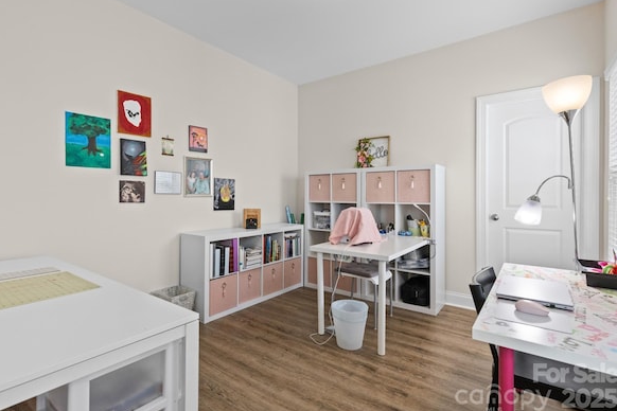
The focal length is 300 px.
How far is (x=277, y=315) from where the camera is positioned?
2.96 m

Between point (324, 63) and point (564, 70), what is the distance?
2.31m

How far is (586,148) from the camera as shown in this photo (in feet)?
8.34

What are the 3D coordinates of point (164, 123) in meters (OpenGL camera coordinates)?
(-1.35, 0.77, -2.79)

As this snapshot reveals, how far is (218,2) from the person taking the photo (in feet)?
8.19

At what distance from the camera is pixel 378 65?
11.9 ft

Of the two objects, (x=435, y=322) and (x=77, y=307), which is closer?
(x=77, y=307)

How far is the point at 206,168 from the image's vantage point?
316cm

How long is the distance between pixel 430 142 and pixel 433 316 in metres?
1.80

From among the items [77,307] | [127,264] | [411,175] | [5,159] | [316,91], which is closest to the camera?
[77,307]

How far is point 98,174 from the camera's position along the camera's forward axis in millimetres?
2354

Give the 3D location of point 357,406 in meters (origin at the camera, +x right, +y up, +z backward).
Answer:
(0.27, -1.12, -1.71)

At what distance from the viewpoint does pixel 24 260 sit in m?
1.91

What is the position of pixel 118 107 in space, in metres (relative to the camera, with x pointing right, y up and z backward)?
(-1.58, 0.81, -2.46)

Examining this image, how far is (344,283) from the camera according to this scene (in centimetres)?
360

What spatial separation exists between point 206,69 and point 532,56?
316 cm

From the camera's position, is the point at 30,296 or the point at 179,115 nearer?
the point at 30,296

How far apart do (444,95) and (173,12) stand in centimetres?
276

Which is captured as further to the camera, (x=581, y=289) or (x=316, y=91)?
(x=316, y=91)

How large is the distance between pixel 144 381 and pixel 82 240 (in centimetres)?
180

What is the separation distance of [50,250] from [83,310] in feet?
5.08

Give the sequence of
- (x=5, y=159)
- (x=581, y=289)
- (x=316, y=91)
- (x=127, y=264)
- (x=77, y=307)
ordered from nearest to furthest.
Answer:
1. (x=77, y=307)
2. (x=581, y=289)
3. (x=5, y=159)
4. (x=127, y=264)
5. (x=316, y=91)

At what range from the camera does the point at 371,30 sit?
2.89 metres
